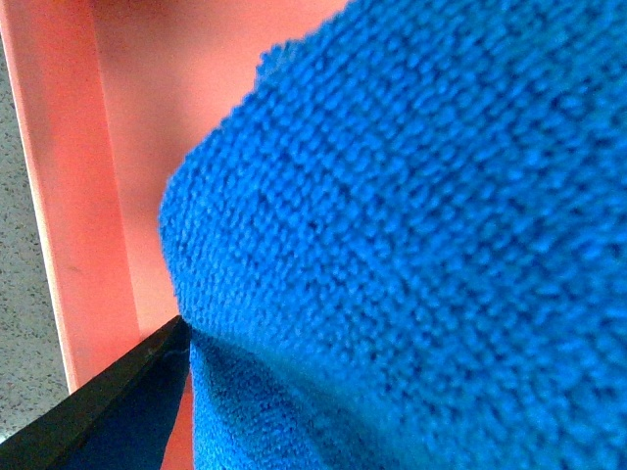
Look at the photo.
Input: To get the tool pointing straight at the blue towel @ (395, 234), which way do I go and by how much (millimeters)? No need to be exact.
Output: right 5, up 40
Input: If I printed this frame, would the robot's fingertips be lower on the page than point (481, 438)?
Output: no
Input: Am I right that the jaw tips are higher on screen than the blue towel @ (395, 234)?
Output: no
